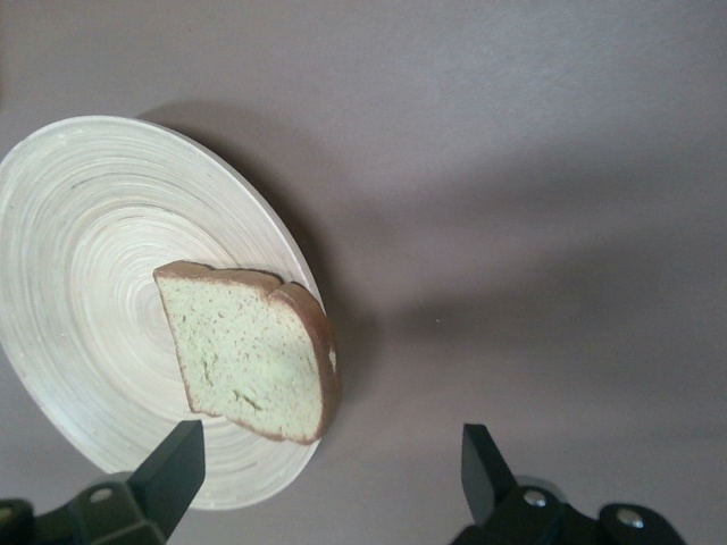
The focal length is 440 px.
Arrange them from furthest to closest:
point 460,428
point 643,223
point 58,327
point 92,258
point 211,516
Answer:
1. point 211,516
2. point 58,327
3. point 92,258
4. point 460,428
5. point 643,223

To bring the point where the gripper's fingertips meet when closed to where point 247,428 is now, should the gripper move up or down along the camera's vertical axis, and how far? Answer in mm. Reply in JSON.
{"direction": "down", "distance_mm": 48}

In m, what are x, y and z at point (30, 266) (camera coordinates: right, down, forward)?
(-0.269, -0.006, 0.348)

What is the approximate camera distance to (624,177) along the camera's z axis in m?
0.225

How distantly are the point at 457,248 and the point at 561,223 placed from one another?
0.059 m

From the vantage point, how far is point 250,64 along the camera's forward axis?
0.879 ft

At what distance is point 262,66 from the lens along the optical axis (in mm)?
266

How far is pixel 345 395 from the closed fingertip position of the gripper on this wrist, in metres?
0.162

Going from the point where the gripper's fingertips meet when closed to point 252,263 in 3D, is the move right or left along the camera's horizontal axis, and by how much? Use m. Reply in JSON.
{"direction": "left", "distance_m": 0.062}

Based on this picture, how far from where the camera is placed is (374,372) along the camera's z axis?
1.014 ft

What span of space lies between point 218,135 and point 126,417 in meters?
0.263

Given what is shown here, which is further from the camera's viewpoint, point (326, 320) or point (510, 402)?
point (510, 402)

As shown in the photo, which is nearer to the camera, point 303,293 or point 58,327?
point 303,293

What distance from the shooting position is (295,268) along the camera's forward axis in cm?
25.7

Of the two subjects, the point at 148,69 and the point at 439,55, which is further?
the point at 148,69

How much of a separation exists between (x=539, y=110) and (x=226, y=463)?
33.4 centimetres

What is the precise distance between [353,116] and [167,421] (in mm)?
299

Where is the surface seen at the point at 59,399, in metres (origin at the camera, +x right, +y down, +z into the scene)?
(-0.270, 0.110, 0.384)

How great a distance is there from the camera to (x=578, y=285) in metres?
0.248

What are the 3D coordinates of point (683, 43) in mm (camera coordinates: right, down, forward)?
(146, -106, 201)

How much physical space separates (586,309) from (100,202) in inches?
13.07

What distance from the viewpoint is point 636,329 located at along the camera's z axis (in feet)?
0.806

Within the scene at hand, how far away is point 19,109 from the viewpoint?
0.335m

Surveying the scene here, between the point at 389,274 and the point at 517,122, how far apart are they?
11.5 centimetres

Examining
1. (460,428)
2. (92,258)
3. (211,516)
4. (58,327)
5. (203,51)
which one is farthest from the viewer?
(211,516)

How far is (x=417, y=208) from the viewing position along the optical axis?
0.263 m

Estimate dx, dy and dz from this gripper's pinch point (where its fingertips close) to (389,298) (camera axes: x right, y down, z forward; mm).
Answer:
(26, -44, 123)
